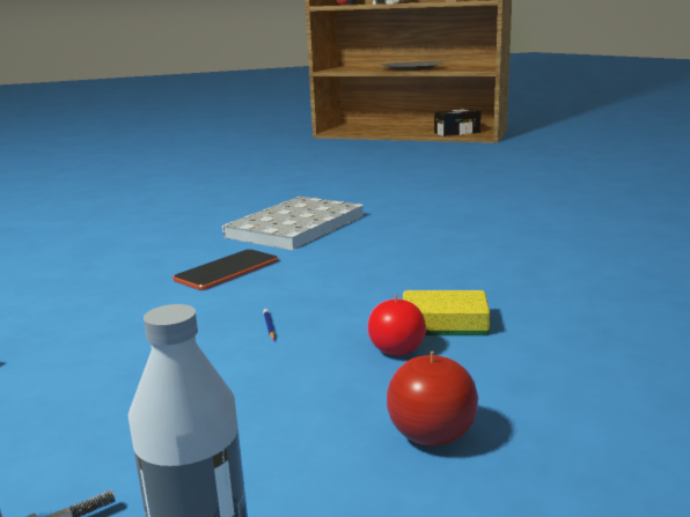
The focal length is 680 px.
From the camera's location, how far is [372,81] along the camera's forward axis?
234.6 cm

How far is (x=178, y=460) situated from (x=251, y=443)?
23.7 centimetres

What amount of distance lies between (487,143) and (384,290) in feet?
3.885

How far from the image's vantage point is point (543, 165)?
1.714 metres

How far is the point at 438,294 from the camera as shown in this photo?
0.870 m

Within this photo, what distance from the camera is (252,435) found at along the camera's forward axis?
65.0 cm

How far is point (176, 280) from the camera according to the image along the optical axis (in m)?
1.036

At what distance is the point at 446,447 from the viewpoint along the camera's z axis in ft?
2.022

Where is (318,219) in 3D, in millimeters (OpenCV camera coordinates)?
(-47, -72, 1249)

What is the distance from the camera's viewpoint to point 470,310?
81.8 centimetres

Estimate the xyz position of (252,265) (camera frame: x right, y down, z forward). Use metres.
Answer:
(-0.144, 0.011, 1.074)

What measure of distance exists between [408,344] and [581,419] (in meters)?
0.203

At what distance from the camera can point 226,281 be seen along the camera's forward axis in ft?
3.383
